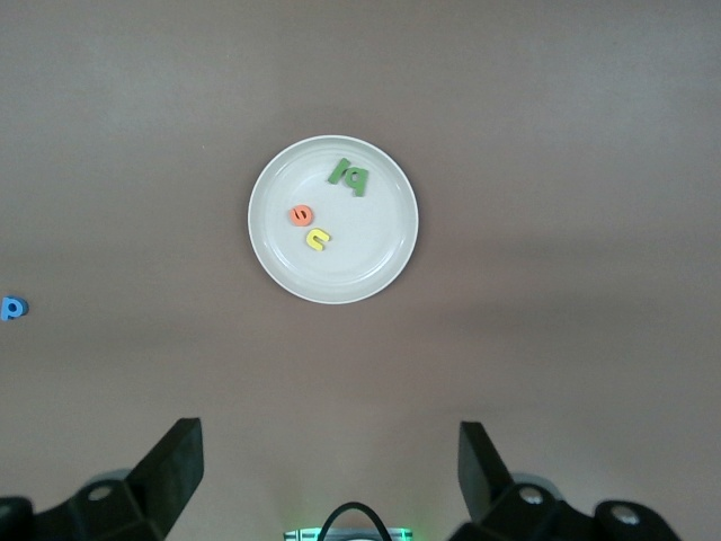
[request] What's the distance from my viewpoint to the beige plate?
[reply] about 0.538 meters
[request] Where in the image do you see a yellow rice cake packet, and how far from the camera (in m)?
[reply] yellow rice cake packet not found
[request] Tell me if the spot at pixel 332,147 is nearer to the camera than 0.7 meters. Reply YES or NO.
[reply] YES
[request] What is the distance between the camera and the spot at pixel 469,470?
[reply] about 0.133 meters
